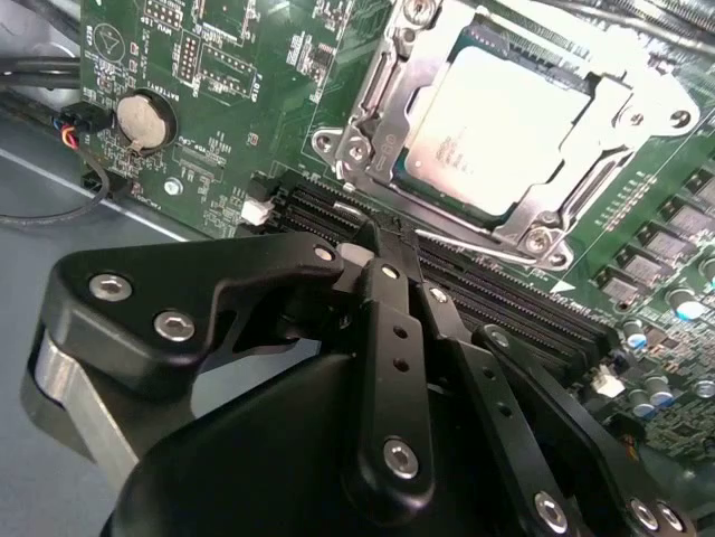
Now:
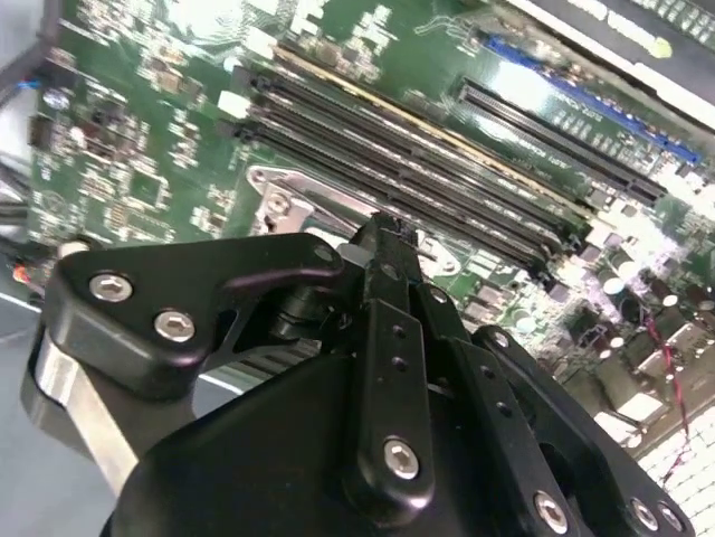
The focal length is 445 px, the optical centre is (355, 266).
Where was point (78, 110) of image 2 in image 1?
out of view
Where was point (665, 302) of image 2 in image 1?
out of view
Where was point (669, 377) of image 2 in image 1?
out of view
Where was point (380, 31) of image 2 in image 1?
out of view
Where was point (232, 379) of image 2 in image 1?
hidden
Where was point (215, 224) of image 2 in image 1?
[319, 61]
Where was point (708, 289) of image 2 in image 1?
out of view
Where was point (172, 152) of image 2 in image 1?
out of view
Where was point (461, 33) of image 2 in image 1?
out of view
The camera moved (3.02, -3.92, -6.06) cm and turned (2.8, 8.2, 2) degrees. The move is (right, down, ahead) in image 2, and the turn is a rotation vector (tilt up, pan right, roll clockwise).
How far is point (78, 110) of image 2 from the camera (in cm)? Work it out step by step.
In image 1: out of view, so can't triangulate
Depth ≈ 18.3 cm
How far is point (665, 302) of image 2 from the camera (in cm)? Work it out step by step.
In image 1: out of view, so can't triangulate
Depth ≈ 18.9 cm
